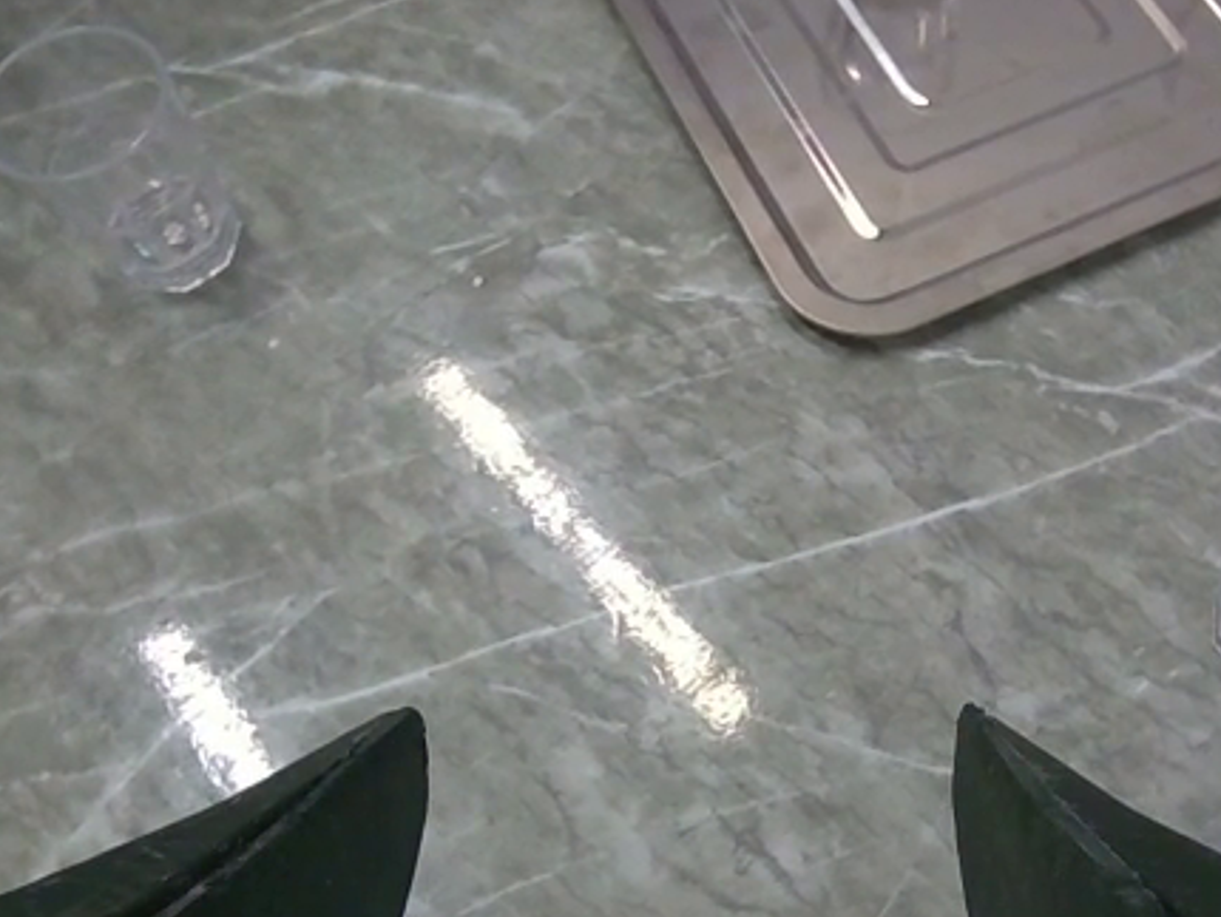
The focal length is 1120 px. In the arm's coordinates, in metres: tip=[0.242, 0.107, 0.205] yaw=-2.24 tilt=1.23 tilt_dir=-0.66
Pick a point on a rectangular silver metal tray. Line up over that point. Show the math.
Rectangular silver metal tray: at (918, 146)
Spot straight below the gripper: (737, 896)
Gap right in the picture ≈ 0.069 m
Gap up in the picture ≈ 0.276 m
Picture right, in the arm's axes = (cos(yaw), sin(yaw)) = (cos(-2.24), sin(-2.24)) = (-0.620, -0.784)
Picture up, in the arm's axes = (-sin(yaw), cos(yaw)) = (0.784, -0.620)
Move = gap right * picture right + gap up * picture up = 0.069 * (-0.620, -0.784) + 0.276 * (0.784, -0.620) = (0.174, -0.225) m
Goal = tip + move = (0.242, 0.107) + (0.174, -0.225) = (0.416, -0.118) m
Distance to move = sqrt(0.174^2 + (-0.225)^2) = 0.284 m
Lined up before moving (within 0.02 m)? 0.284 >= 0.02, so no
